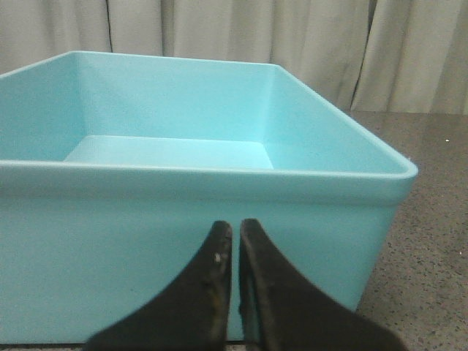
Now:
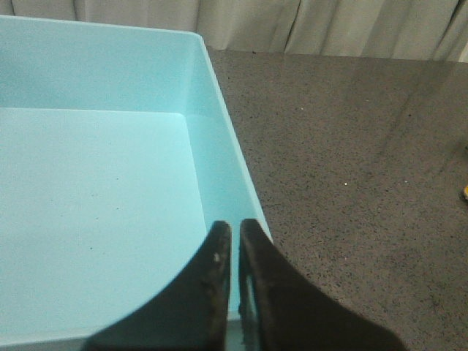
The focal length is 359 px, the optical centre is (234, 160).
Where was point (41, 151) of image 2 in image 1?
[135, 164]
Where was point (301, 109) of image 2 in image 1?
hidden
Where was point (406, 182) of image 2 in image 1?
out of view
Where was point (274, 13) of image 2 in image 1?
[339, 72]
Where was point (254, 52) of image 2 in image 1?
hidden
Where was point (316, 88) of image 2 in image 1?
[389, 133]
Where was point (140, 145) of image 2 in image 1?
[222, 163]
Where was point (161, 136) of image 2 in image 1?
[241, 158]
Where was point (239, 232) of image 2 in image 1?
on the gripper
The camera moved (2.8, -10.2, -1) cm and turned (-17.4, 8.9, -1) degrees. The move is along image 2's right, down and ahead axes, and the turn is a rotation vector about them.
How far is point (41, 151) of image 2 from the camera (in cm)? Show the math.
Same point in image 1: (135, 164)
Lens distortion: small
With the camera's turn undone = (135, 164) rotated by (17.4, -8.9, 1) degrees = (66, 46)
Parallax in y = 46 − 151 = -105 px
Pixels from centre = 46 − 160 = -114 px
Depth = (focal length × move down − pixels from centre × move ahead) / parallax = (359 × (-10.2) − (-114) × (-1)) / (-105) = (-3661.8 − 114) / (-105) = -3775.8 / (-105) = 36.0 cm
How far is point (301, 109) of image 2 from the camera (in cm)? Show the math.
Same point in image 1: hidden, so can't triangulate
Estimated depth ≈ 53.1 cm
